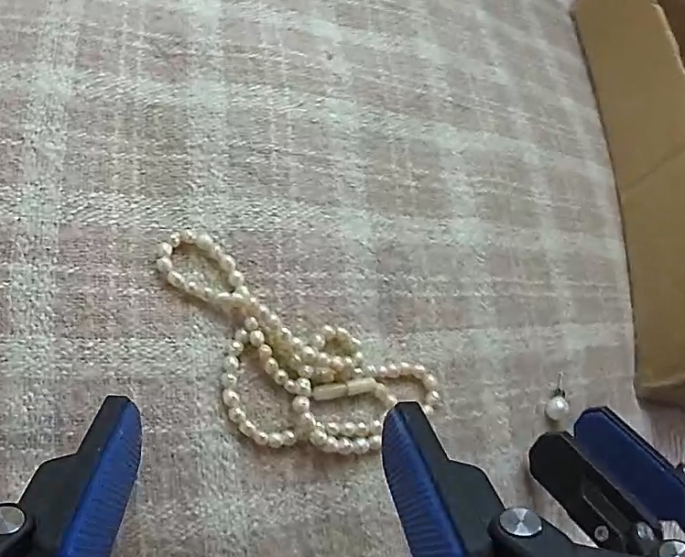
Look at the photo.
Which has the larger distance to the camera, the point at 438,508 or the point at 373,313?
Answer:
The point at 373,313 sits farther back.
Where along the depth axis is the point at 232,7, counting from the camera? (in millimetres)
Answer:
The depth is 179 mm.
Between the point at 642,520 and the point at 500,362, what's closest to the camera?
Answer:
That would be the point at 642,520.
For the log: distance between the point at 264,125 and the point at 232,7? (in millimetres)
Answer:
Just about 50 mm.
Estimate the distance that separates the point at 500,362 and the point at 438,508. (in millimetres)
Answer:
Around 107 mm.
What's the range from the camera to the point at 264,125? (in millimetres)
Answer:
Approximately 169 mm.
